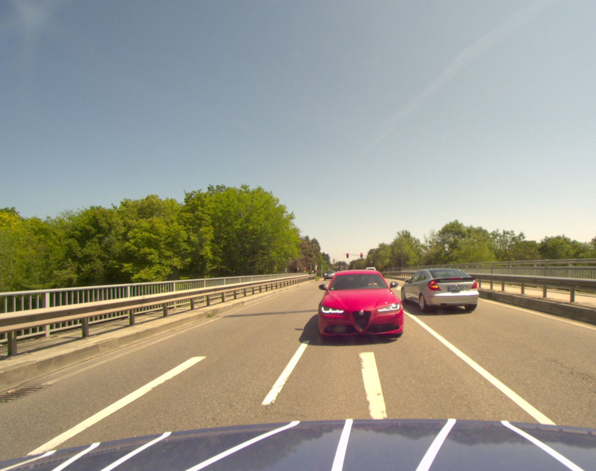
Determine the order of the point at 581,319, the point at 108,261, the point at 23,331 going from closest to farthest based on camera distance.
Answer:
the point at 23,331 → the point at 581,319 → the point at 108,261

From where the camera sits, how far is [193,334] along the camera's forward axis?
337 inches

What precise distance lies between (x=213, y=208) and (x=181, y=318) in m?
34.1

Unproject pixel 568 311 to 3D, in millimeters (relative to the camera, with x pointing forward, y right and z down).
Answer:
(6843, 7216, 1983)

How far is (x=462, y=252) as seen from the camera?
41346mm

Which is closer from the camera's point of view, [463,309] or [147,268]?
[463,309]

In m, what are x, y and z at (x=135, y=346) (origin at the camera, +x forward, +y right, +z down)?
(7.28, -3.54, 2.52)

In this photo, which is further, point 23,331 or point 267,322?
point 267,322

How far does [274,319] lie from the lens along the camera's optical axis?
10.3m

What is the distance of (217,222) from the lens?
47244 mm

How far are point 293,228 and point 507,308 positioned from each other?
140 ft

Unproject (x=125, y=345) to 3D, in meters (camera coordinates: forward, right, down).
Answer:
(7.03, -3.62, 2.40)

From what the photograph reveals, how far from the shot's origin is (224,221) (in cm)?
4336

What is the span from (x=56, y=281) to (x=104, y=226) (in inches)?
283

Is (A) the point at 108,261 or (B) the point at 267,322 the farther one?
(A) the point at 108,261

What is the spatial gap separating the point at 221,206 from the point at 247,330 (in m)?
34.9

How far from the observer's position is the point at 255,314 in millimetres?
11592

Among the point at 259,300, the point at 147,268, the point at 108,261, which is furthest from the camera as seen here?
the point at 108,261

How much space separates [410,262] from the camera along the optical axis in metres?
49.1

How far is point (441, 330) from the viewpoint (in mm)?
6767

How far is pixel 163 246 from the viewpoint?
35.3m

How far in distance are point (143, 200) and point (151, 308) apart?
144 ft

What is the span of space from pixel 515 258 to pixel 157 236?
61.3 meters
